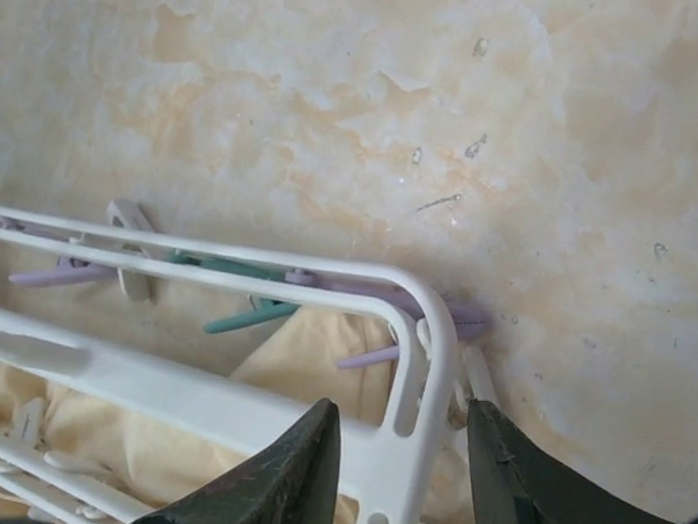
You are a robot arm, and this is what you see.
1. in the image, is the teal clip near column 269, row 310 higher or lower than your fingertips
higher
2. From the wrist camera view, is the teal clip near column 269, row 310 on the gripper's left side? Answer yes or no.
yes
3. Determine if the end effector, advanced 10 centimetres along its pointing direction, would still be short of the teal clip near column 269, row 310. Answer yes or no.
no
